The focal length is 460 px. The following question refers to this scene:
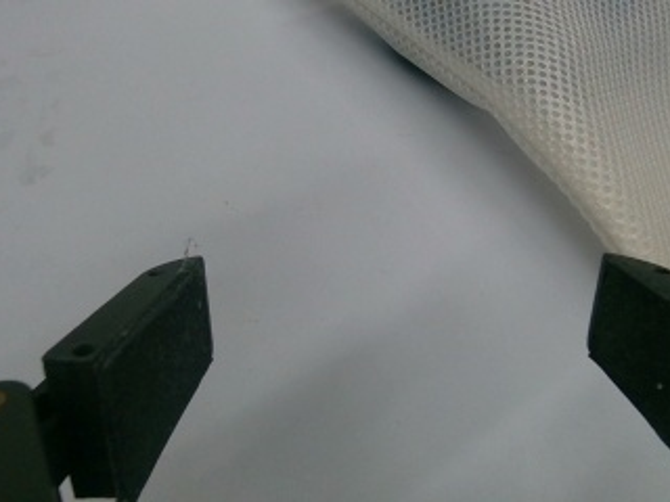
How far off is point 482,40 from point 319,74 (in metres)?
0.085

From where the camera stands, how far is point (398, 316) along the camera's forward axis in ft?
0.512

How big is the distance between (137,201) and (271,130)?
0.218 feet

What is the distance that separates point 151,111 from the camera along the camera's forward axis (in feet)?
0.726

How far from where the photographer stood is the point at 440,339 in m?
0.151

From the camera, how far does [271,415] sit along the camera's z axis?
138 millimetres

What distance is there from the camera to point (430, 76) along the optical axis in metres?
0.219

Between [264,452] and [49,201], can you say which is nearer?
[264,452]

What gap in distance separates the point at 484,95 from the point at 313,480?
158mm

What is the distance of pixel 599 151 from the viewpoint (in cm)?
16.1

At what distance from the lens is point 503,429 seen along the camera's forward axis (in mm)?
134

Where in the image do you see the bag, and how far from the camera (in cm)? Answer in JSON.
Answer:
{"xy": [643, 137], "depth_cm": 17.5}

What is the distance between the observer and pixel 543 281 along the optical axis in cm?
16.3

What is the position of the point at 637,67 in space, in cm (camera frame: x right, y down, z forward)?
(13.2, -8.0, 19.2)

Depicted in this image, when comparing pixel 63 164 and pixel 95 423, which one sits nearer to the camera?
pixel 95 423

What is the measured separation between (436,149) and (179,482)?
16.0cm

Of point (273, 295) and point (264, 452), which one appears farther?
point (273, 295)

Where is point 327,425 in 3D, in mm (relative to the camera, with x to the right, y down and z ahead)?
(-2, 52, 136)
